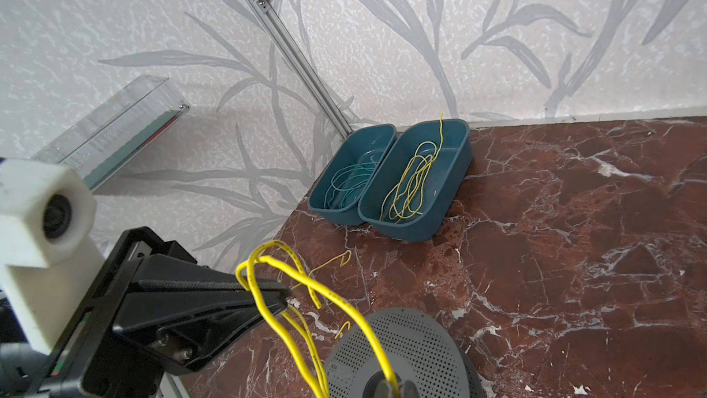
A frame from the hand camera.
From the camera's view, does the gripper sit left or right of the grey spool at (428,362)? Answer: Left.
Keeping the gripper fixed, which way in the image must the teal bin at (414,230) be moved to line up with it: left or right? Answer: Left.
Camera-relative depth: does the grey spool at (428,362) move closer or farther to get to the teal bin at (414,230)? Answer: Farther.
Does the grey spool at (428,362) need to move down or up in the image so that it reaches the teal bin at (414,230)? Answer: Up.
